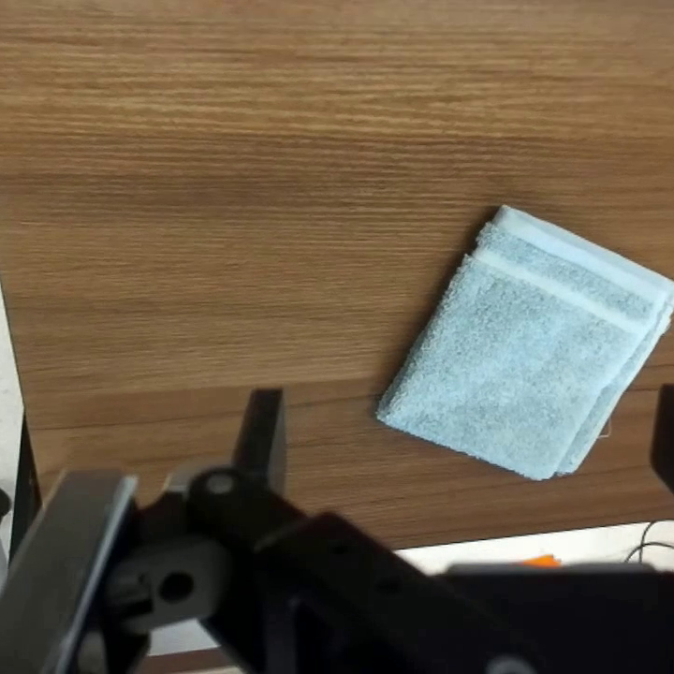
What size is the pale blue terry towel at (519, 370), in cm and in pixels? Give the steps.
Real span ≈ 18.4 cm
Opposite edges: (470, 454), (593, 245)
Span in the image = √((593 − 470)² + (454 − 245)²) = 243 px
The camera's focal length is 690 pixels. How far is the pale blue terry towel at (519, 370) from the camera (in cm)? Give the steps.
Distance from the camera = focal length × real span / span in the image = 690 × 18.4 / 243 = 52.2 cm
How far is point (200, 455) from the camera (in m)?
0.505
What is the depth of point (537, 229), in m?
0.458
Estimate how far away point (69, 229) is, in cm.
41.7
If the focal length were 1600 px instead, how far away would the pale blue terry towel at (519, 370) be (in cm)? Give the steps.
Distance from the camera = focal length × real span / span in the image = 1600 × 18.4 / 243 = 121.2 cm
